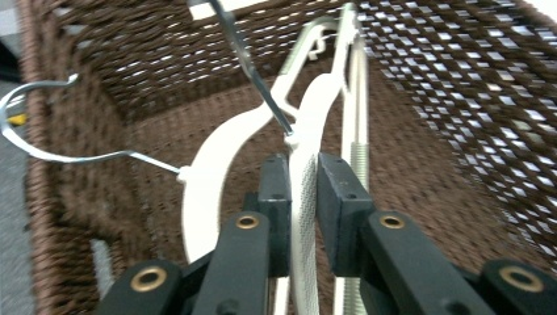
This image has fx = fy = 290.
**How much more distant from the viewpoint is pixel x=168, y=101 than pixel x=343, y=271?**
approximately 0.175 m

**Which is farther from the spot the photo was taken from, pixel x=205, y=122 or pixel x=461, y=181?**
pixel x=205, y=122

**Please report the distance between the lens and pixel x=156, y=109.**
approximately 0.256 m

**Need depth of pixel x=417, y=47 from the camera.**
approximately 0.239 m

